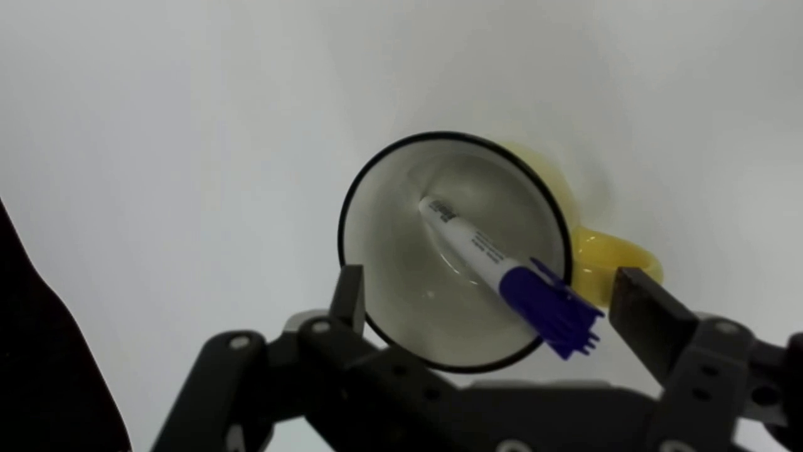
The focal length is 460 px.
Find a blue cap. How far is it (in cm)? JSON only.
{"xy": [561, 316], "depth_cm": 15.2}
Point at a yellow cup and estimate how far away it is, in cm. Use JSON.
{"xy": [603, 253], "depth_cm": 20.9}
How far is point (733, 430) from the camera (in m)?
0.074
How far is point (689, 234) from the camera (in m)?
0.220
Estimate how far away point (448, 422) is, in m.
0.076
